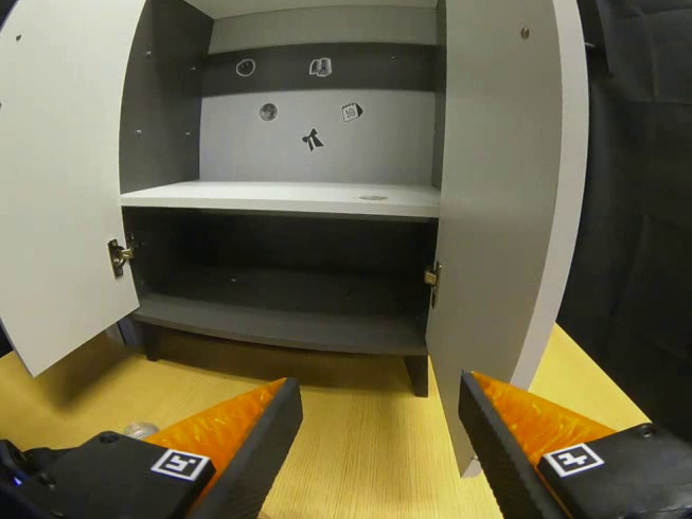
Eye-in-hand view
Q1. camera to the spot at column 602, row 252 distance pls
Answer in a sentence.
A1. The spot at column 602, row 252 lies at roughly 89.3 centimeters from the camera.

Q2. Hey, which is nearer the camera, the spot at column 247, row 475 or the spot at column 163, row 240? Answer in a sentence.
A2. Of the spot at column 247, row 475 and the spot at column 163, row 240, the camera is closer to the spot at column 247, row 475.

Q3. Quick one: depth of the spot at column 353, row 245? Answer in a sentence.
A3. The spot at column 353, row 245 lies at roughly 70.9 centimeters from the camera.

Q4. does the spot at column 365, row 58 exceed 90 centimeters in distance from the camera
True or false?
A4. false

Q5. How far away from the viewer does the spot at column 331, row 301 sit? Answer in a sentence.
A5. The range from the camera to the spot at column 331, row 301 is 62.8 centimeters.

